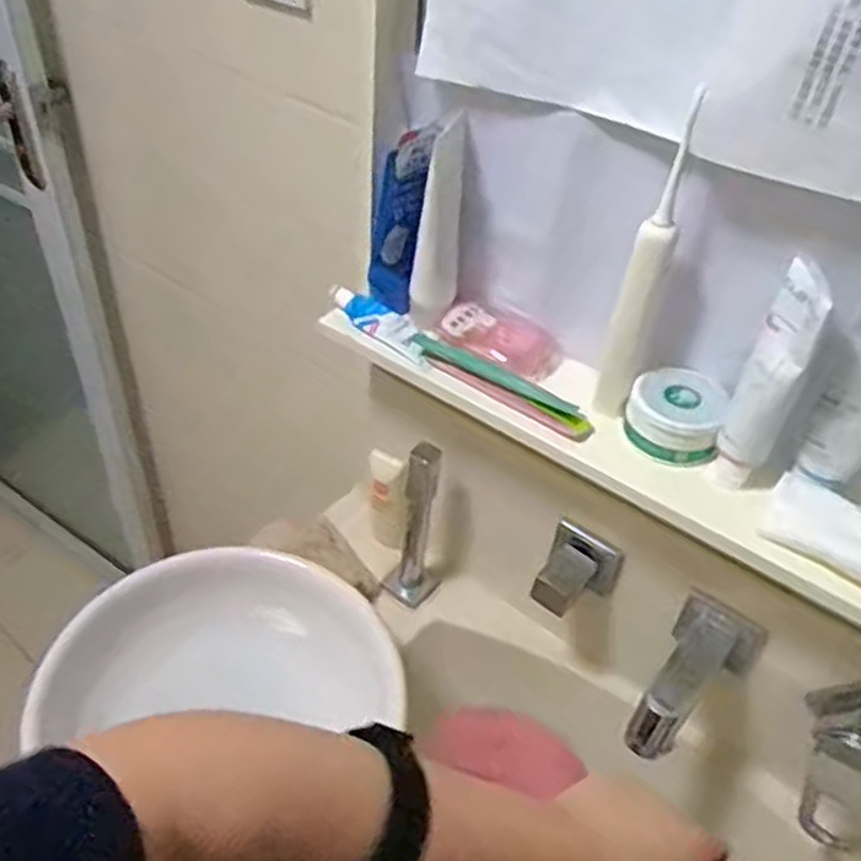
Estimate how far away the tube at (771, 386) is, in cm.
51.6
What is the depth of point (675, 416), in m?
0.56
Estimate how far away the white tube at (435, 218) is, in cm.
64.3
